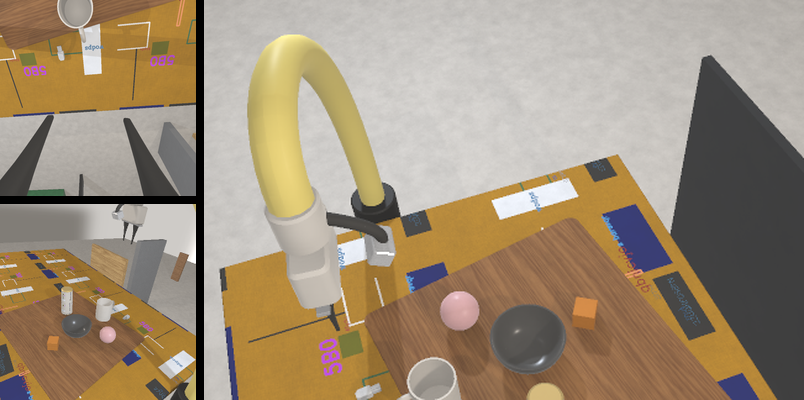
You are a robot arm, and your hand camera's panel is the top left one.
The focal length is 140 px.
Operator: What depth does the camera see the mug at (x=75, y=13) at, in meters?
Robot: 0.373 m
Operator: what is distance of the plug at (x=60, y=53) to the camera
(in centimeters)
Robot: 40.9 cm
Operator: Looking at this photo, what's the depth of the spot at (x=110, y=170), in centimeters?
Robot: 189.4 cm
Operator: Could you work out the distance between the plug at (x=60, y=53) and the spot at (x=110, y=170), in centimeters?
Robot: 185.2 cm
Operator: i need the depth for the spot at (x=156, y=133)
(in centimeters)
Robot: 162.9 cm
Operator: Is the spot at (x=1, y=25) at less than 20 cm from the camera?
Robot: no
